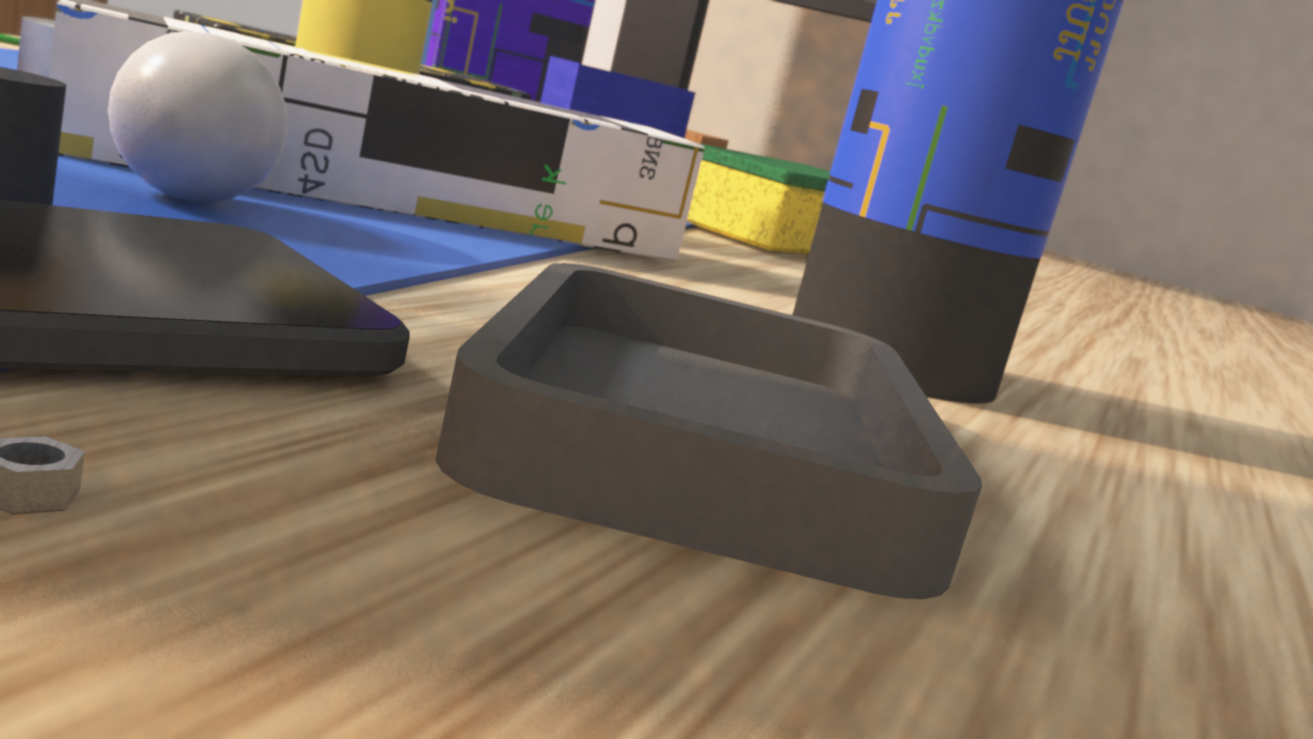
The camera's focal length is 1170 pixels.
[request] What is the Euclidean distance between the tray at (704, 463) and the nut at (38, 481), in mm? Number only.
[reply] 80
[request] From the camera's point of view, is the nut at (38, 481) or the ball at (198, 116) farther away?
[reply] ball
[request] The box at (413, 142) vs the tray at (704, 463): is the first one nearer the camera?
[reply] no
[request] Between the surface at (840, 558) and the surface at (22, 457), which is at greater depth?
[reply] surface at (840, 558)
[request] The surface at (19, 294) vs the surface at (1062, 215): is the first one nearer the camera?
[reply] yes
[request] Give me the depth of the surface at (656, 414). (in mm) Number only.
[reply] 163
